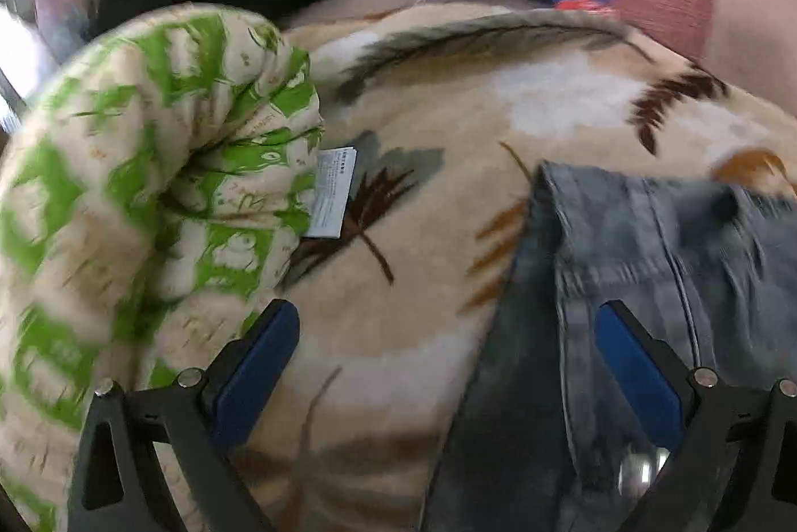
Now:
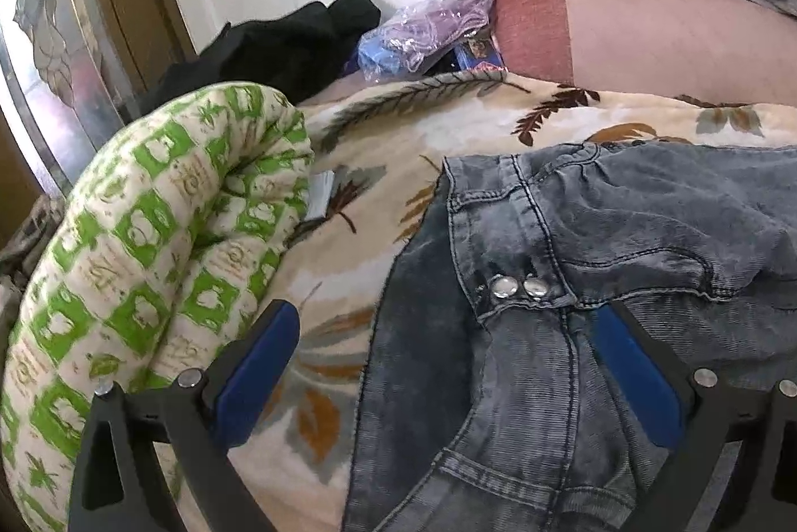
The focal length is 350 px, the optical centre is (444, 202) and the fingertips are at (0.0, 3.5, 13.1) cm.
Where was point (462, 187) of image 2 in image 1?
[582, 248]
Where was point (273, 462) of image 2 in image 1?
out of view
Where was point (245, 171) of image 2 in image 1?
[204, 166]
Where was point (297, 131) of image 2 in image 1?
[295, 88]
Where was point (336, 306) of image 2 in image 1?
[368, 418]
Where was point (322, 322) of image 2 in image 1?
[347, 441]
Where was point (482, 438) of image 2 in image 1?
out of view
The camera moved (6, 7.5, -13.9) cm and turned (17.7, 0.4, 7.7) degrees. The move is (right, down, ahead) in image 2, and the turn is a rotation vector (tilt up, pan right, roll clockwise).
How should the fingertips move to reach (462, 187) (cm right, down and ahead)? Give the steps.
In image 1: (582, 248)
Lens distortion: small
Corrected for the turn = (582, 248) rotated by (-17.7, -0.4, -7.7) degrees = (604, 344)
Disparity in y = 344 − 187 = 157 px
Pixels from centre = 344 − 202 = 142 px
Depth = (focal length × move down − pixels from centre × move ahead) / disparity = (350 × 7.5 − 142 × (-13.9)) / 157 = (2625 − (-1973.8)) / 157 = 4598.8 / 157 = 29.3 cm
Right of the camera = (x − centre x) × depth / focal length = (462 − 444) × 29.3 / 350 = 1.5 cm
Down from the camera = (y − centre y) × depth / focal length = (187 − 202) × 29.3 / 350 = -1.3 cm
Offset = (right, down, depth) − fingertips = (1.5, -1.3, 29.3) − (0.0, 3.5, 13.1) = (1.5, -4.8, 16.2) cm
Would the fingertips close on that exact spot? no
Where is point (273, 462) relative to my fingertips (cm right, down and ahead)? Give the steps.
In image 1: out of view, so can't triangulate
Depth by eye ≈ 15.5 cm
Right of the camera ≈ -10.8 cm
Down from the camera ≈ 16.3 cm
Offset = (right, down, depth) − fingertips = (-10.8, 16.3, 15.5) − (0.0, 3.5, 13.1) = (-10.8, 12.8, 2.4) cm
Would the fingertips close on that exact spot? no
